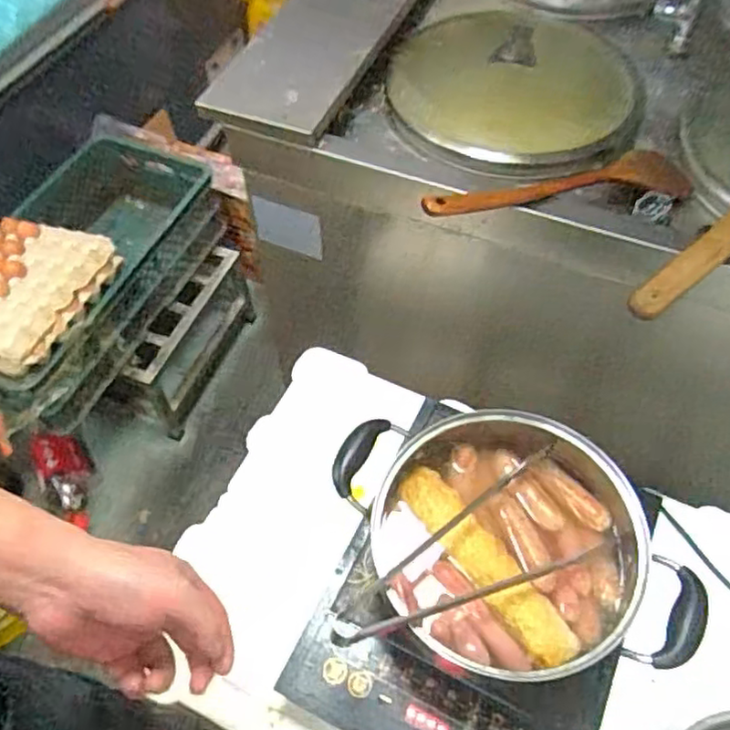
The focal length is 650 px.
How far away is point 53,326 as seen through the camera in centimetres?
117.2

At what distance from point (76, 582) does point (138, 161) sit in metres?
1.42

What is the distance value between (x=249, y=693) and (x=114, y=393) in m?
1.07

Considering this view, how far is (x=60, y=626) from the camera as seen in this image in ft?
1.31

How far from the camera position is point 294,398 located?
855 mm

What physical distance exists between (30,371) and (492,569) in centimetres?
95.4

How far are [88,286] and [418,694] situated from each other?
0.98 meters

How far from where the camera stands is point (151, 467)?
1.64 metres

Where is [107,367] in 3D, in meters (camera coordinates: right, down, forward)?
(-0.528, 0.005, 1.325)

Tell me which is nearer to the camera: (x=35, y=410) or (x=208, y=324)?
(x=35, y=410)

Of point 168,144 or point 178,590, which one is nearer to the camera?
point 178,590

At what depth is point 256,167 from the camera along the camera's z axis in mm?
825

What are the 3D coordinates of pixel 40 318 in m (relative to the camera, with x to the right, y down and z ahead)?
(-0.587, -0.083, 1.171)

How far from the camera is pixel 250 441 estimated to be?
823mm

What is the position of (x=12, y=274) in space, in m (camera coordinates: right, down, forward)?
(-0.685, -0.176, 1.256)

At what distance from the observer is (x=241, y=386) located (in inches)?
68.67

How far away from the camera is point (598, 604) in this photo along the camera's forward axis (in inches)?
23.11

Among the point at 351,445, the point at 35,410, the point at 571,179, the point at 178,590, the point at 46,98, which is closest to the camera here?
the point at 178,590

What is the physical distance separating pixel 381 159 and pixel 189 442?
110.2 cm

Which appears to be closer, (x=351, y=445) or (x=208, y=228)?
(x=351, y=445)

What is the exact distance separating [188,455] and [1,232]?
2.207ft

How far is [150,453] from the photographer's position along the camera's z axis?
1.65m

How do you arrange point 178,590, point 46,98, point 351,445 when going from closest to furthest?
point 178,590
point 351,445
point 46,98
